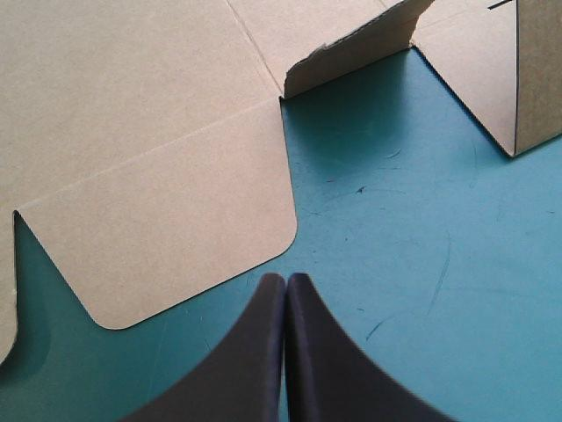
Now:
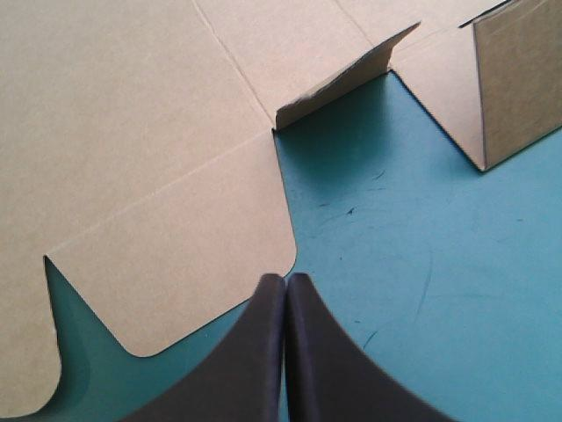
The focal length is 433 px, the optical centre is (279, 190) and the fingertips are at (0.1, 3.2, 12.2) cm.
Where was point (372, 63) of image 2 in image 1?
[393, 33]
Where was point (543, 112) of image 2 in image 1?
out of view
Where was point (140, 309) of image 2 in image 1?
[114, 276]
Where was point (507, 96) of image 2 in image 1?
[545, 70]
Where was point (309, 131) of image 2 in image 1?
[320, 103]
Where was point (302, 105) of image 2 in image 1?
[315, 70]
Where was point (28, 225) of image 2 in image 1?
[2, 178]
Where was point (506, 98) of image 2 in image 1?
[544, 73]
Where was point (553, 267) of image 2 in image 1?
out of view
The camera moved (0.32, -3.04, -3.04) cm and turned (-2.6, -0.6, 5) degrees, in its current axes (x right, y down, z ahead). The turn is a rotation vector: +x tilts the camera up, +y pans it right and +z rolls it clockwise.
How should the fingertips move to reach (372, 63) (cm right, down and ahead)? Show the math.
In image 1: (393, 33)
Lens distortion: small
Without the rotation = (393, 33) rotated by (2.6, 0.6, -5) degrees = (385, 0)
Disparity in y = 0 − 63 = -63 px
Pixels from centre = 0 − 190 = -190 px
Depth = (focal length × move down − pixels from centre × move ahead) ÷ disparity = (433 × (-3.04) − (-190) × (-3.04)) ÷ (-63) = (-1316.32 − 577.6) ÷ (-63) = -1893.92 ÷ (-63) = 30.1 cm
Right of the camera = (x − centre x) × depth ÷ focal length = (372 − 279) × 30.1 ÷ 433 = 6.5 cm
Down from the camera = (y − centre y) × depth ÷ focal length = (63 − 190) × 30.1 ÷ 433 = -8.8 cm
Offset = (right, down, depth) − fingertips = (6.5, -8.8, 30.1) − (0.1, 3.2, 12.2) = (6.4, -12.0, 17.9) cm
Between the fingers? no
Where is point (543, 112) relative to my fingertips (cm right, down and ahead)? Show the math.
In image 1: out of view, so can't triangulate
Depth by eye ≈ 27.2 cm
Right of the camera ≈ 16.3 cm
Down from the camera ≈ -4.9 cm
Offset = (right, down, depth) − fingertips = (16.3, -4.9, 27.2) − (0.1, 3.2, 12.2) = (16.2, -8.1, 15.0) cm
Between the fingers? no
